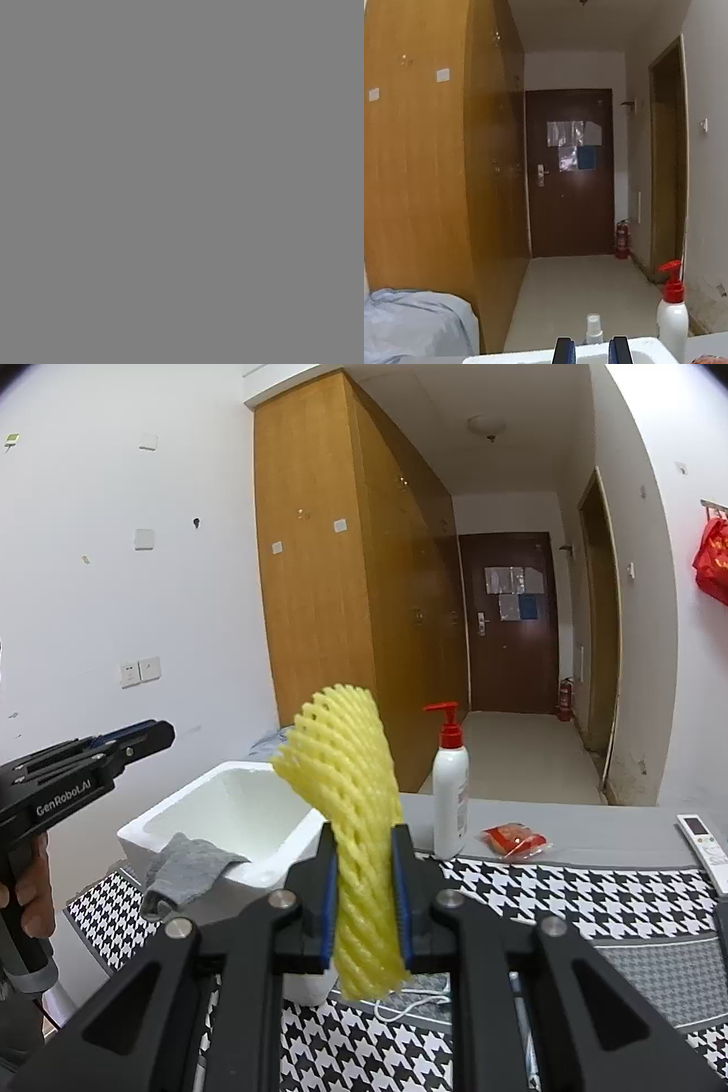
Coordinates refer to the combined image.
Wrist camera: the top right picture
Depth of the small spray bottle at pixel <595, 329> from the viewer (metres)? approximately 0.382m
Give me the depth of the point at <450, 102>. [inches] approximately 53.9in
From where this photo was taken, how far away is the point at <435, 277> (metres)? approximately 1.401m
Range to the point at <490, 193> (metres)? approximately 1.907m
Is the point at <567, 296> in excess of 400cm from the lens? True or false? false
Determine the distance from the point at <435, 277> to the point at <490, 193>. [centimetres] approximately 64.7cm
